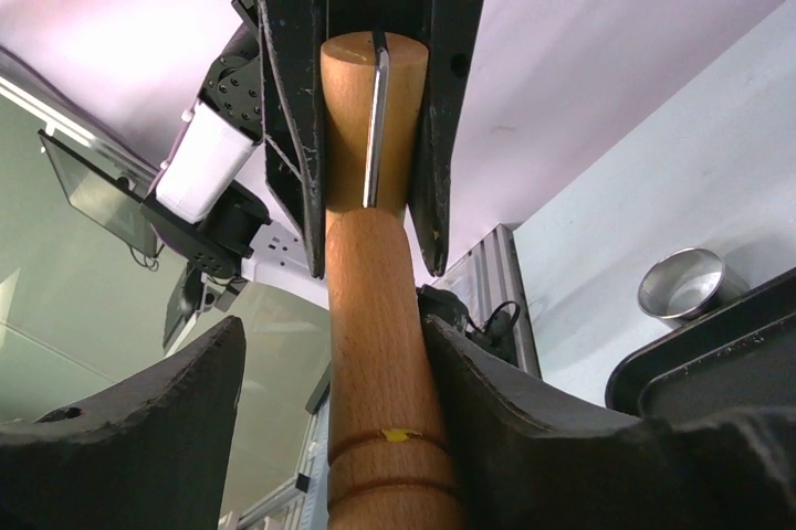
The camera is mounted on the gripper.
Distance from the jaw tips to the black tray at (719, 364) along the approach axis (inches)? A rough figure will do. Answer: Roughly 4 inches ahead of the tips.
Are the gripper fingertips closer than 5.2 inches to the wooden roller at (394, 486)? Answer: Yes
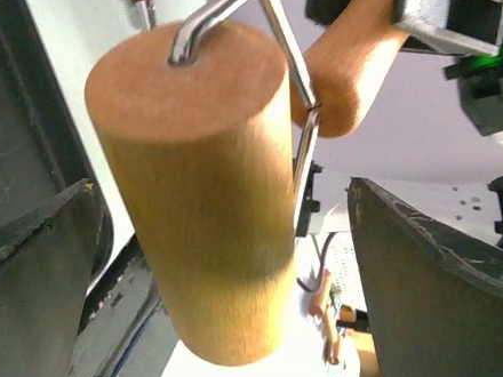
Are the gripper fingertips closer than 3 inches to the brown handle at (351, 54)? Answer: Yes
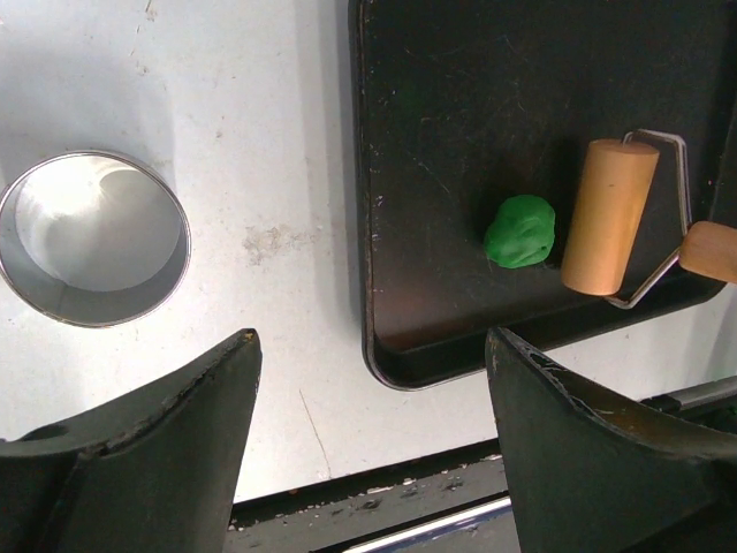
Are the gripper fingertips closer than 10 inches to the black tray at (500, 81)? Answer: Yes
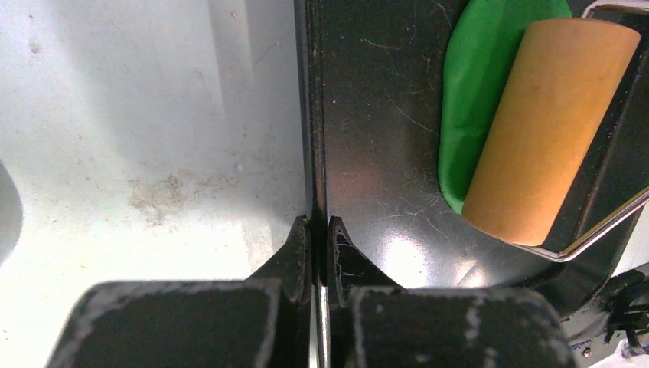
Are the gripper fingertips closer than 8.1 inches to the wooden roller at (575, 51)? Answer: Yes
